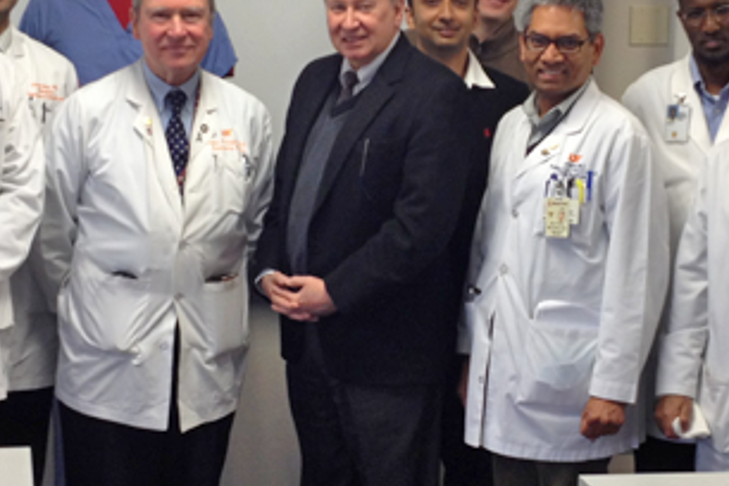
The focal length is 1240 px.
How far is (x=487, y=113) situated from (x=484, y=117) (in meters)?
0.04

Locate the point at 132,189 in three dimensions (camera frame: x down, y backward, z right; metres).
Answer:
(-0.12, -2.76, -0.52)

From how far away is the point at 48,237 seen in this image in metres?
2.95

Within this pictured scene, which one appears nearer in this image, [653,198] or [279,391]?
[653,198]

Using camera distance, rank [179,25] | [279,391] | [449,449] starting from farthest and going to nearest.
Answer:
[279,391] > [449,449] > [179,25]

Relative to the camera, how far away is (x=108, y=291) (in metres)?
2.79

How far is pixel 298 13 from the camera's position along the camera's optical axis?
151 inches

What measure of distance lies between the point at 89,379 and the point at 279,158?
0.68 metres

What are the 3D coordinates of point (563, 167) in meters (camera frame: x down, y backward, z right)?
(-0.17, -2.73, 0.44)

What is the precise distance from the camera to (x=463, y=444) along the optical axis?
330cm

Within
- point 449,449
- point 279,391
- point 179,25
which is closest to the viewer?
point 179,25

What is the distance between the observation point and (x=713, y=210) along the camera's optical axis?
107 inches

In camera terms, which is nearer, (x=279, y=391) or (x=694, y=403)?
(x=694, y=403)

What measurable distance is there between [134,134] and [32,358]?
2.19 feet

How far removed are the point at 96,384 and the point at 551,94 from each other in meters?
1.22

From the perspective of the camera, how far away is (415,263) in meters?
2.73

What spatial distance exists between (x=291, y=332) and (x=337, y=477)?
36 cm

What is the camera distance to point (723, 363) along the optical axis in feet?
8.83

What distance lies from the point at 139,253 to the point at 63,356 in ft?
1.03

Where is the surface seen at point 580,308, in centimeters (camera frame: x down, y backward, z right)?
(14, -275, 48)

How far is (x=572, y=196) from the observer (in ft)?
8.89

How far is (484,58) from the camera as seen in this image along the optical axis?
3.52 metres

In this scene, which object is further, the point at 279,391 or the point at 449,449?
the point at 279,391
